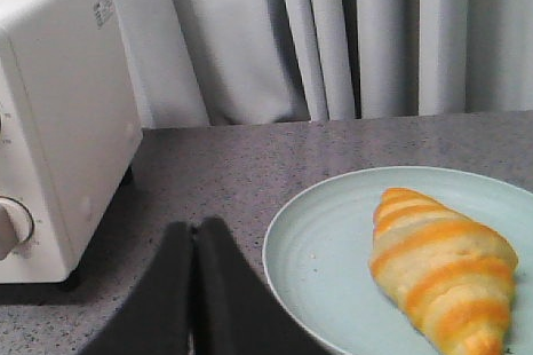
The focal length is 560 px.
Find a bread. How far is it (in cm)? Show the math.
Position in the image: (445, 273)
Endpoints: (416, 329), (471, 219)
Apparent size = √((471 − 416)² + (329 − 219)²) = 123 px
Physical size ≈ 7.3 cm
Distance = focal length × physical size ÷ apparent size = 560 × 7.3 ÷ 123 = 33.2 cm
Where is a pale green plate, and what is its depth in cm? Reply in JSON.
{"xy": [323, 270], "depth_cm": 39.2}
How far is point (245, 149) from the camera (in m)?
0.58
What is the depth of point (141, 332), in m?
0.07
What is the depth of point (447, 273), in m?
0.32
